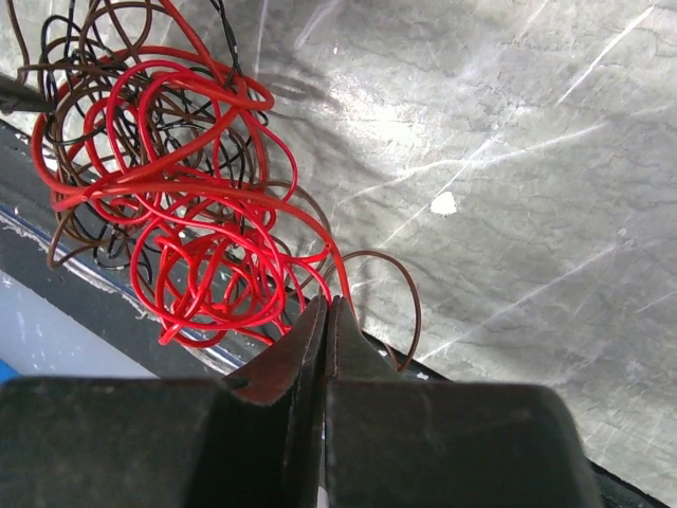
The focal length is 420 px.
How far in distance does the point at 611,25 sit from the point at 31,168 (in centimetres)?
29.9

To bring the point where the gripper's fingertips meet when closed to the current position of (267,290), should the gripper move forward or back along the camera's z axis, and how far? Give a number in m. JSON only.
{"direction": "forward", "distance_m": 0.033}

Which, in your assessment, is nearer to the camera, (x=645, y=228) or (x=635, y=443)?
(x=645, y=228)

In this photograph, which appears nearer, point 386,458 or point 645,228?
point 386,458

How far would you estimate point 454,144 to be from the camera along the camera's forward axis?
0.480ft

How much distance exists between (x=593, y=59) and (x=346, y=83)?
0.262ft

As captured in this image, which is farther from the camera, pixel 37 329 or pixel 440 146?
pixel 37 329

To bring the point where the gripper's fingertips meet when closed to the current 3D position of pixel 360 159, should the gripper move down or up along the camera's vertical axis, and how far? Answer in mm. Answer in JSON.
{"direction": "up", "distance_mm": 55}

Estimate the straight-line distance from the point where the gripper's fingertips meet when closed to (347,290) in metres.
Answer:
0.02

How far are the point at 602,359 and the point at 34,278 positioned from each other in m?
0.35

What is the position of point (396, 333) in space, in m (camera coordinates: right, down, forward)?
(0.022, 0.037, 0.188)

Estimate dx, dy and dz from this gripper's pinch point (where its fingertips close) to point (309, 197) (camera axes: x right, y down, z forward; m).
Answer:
(-0.011, -0.042, 0.029)

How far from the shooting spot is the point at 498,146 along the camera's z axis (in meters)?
0.14

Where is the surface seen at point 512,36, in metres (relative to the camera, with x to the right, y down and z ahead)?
(0.051, -0.067, 0.127)

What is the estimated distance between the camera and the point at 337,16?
0.14m

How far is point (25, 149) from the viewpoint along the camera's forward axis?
0.806ft

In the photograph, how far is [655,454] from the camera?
16.0 centimetres

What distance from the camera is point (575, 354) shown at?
0.16 m

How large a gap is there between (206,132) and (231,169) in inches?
1.81

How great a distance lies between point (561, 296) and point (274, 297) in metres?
0.11

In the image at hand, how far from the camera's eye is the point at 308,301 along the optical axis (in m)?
0.20

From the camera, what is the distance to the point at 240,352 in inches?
9.20

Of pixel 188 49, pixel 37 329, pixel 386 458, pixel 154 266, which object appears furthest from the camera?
pixel 37 329

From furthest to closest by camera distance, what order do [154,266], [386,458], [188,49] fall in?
[154,266]
[188,49]
[386,458]

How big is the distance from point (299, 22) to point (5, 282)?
1.007 ft

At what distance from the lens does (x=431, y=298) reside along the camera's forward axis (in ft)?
0.57

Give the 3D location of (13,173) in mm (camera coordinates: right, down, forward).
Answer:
(-210, -50, 258)
